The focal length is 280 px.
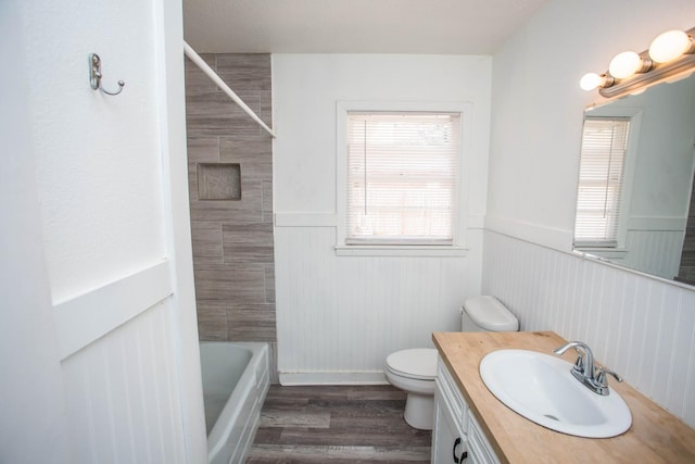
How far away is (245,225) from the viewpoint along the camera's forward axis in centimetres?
215

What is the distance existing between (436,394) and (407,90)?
75.9 inches

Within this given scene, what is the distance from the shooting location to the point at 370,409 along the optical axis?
6.55ft

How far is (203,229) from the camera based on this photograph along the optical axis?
2.16 metres

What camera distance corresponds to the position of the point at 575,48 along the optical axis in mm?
1280

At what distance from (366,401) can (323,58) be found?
2.50m

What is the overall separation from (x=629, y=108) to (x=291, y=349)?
2.35 meters

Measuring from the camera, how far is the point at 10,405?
38cm

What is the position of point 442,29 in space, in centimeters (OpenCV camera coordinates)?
(57, -122, 171)

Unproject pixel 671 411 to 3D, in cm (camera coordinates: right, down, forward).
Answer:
(99, 55, 87)

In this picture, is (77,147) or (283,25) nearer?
(77,147)

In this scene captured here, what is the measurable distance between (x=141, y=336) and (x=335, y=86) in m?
1.93

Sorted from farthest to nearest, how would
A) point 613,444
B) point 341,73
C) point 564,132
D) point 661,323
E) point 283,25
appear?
point 341,73, point 283,25, point 564,132, point 661,323, point 613,444

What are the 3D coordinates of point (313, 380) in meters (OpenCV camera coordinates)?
(-0.27, 1.18, 2.26)

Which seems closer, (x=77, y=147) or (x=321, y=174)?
(x=77, y=147)

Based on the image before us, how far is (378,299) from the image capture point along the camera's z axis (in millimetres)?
2211

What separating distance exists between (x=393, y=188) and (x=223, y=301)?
1.58 metres

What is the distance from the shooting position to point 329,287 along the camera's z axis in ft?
7.23

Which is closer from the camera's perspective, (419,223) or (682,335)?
(682,335)

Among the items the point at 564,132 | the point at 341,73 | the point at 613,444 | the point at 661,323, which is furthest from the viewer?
the point at 341,73

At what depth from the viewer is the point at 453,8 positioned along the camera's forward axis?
1.51 m

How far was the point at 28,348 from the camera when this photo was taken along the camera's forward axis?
409mm

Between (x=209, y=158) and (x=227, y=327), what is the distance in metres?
1.30
